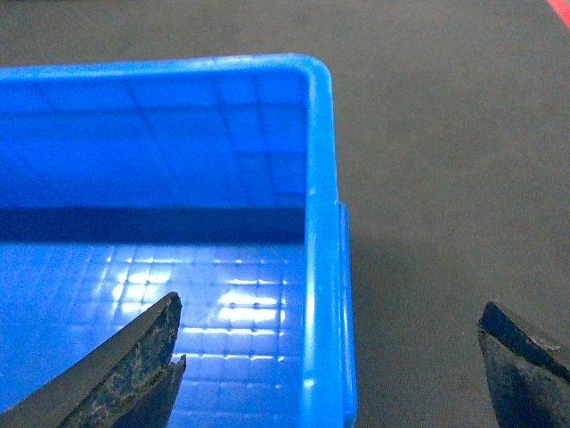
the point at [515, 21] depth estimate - 67.5 centimeters
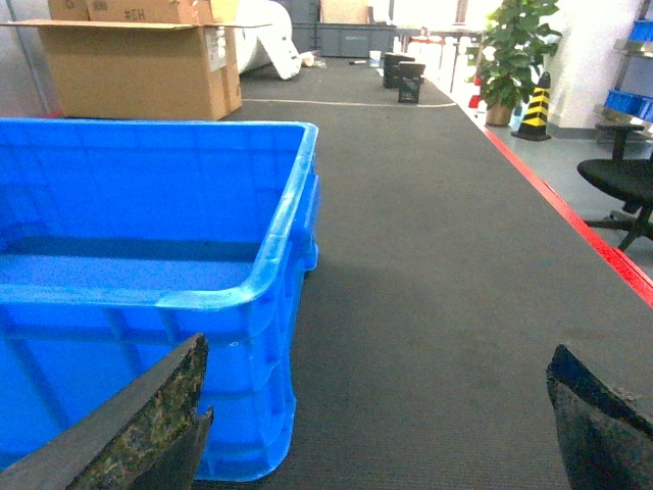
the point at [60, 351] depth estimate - 21.5 centimeters
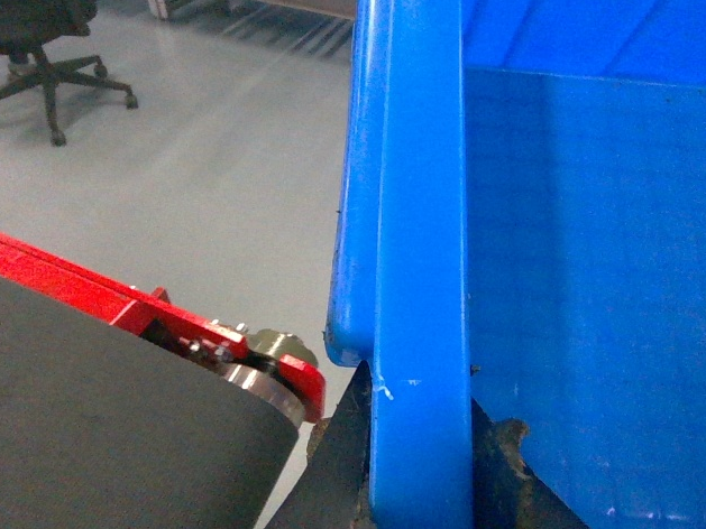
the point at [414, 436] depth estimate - 6.7 centimeters
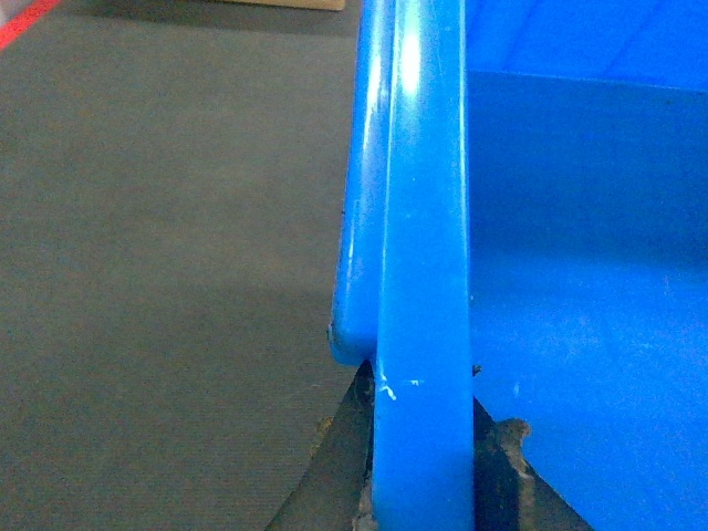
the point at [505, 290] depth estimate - 24.4 centimeters
